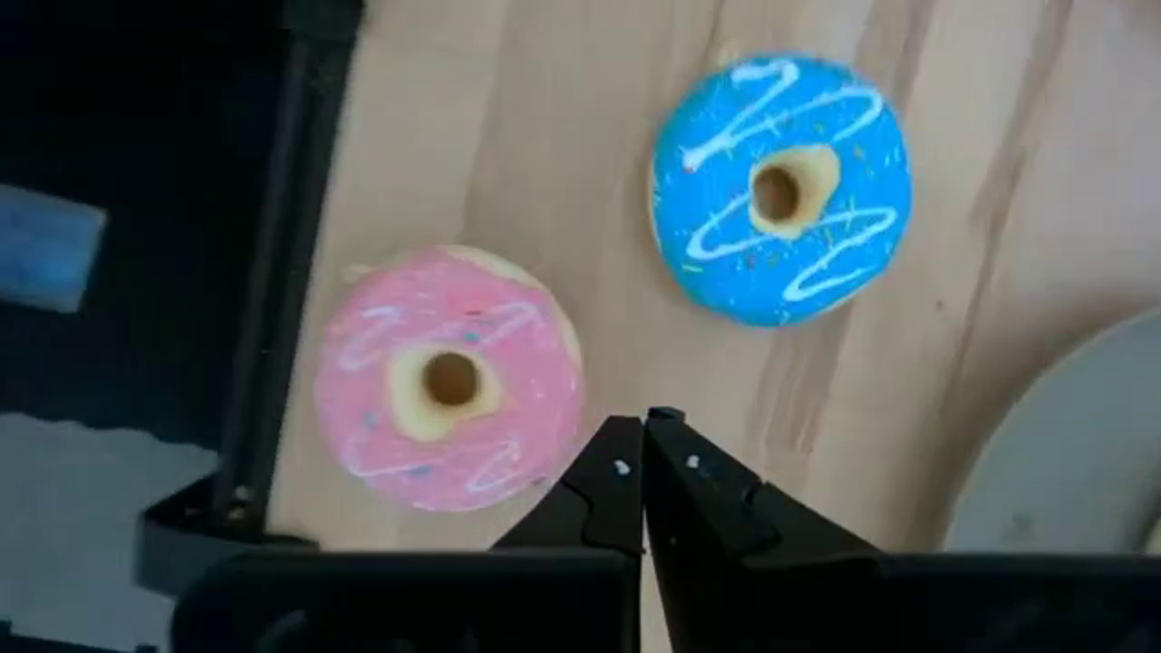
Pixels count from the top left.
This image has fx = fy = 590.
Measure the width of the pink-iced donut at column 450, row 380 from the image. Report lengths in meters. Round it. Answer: Approximately 0.08 meters.
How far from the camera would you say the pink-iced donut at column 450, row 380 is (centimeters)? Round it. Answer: It's 19 centimeters away.
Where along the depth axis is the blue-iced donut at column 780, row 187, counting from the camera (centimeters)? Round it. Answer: 18 centimeters, roughly.
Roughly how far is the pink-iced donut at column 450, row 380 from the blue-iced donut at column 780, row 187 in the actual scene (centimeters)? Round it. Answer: It's about 12 centimeters.
